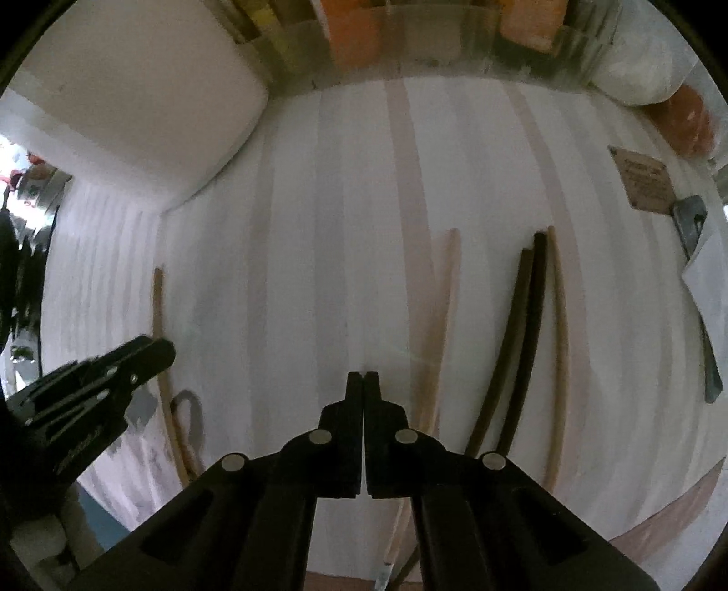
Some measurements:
[request] Of the point at (590, 388) and the point at (213, 261), which has the smaller depth?
[reply] point at (590, 388)
[request] Of the point at (593, 246) and the point at (401, 153), which has the smaller depth?
[reply] point at (593, 246)
[request] how about the point at (397, 538), is it farther than 8.5 in from the camera
[reply] No.
[request] Range to the point at (252, 308)? Report lengths in inches. Digits only.
[reply] 5.9
[request] how far away is the point at (361, 280) from the camera in this shot
Report lengths in inches. Digits only.
[reply] 5.5
